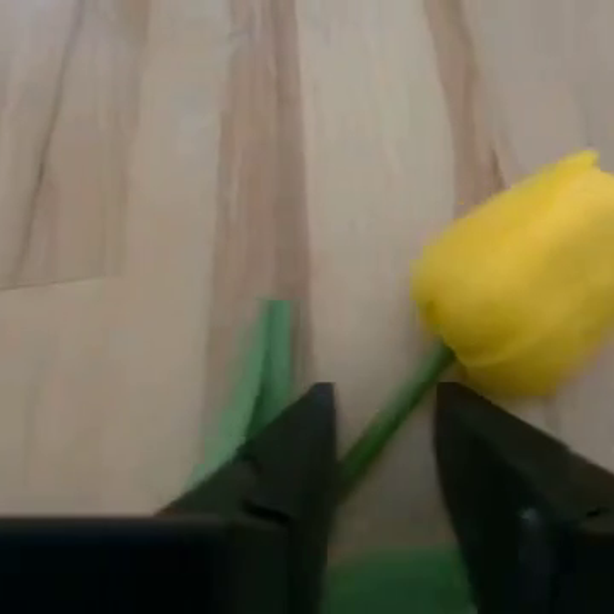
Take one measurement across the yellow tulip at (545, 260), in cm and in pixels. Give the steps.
True size ≈ 2.8 cm
Endpoints: (493, 197), (608, 336)
Size in the image = √((608 − 493)² + (336 − 197)²) = 180 px
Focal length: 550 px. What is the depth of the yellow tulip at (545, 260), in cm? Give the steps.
Distance = focal length × true size ÷ size in the image = 550 × 2.8 ÷ 180 = 8.6 cm
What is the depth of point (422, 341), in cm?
9.9
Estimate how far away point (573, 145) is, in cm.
11.1
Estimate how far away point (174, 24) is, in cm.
13.6
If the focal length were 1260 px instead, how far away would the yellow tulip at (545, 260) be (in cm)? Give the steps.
Distance = focal length × true size ÷ size in the image = 1260 × 2.8 ÷ 180 = 19.6 cm
